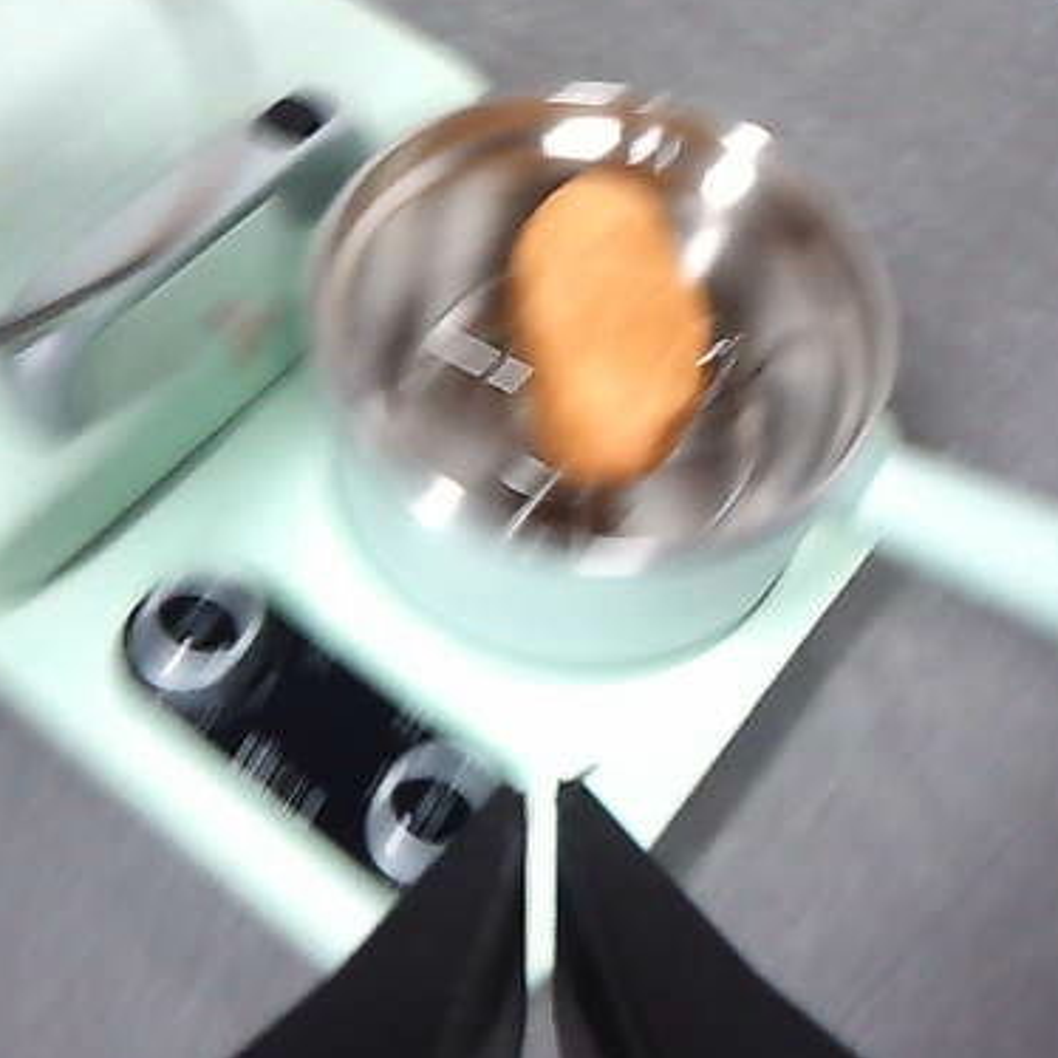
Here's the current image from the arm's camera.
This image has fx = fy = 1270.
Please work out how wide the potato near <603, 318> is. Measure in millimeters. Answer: 55
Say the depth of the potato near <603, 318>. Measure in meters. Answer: 0.347
